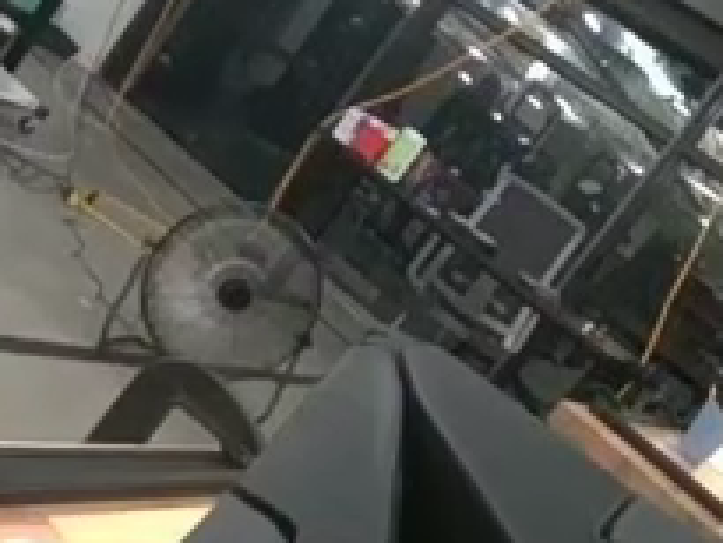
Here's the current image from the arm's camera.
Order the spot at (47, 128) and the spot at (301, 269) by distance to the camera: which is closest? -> the spot at (301, 269)
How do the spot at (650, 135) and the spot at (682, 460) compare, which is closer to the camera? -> the spot at (682, 460)
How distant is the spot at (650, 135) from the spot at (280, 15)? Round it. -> 1.6 meters
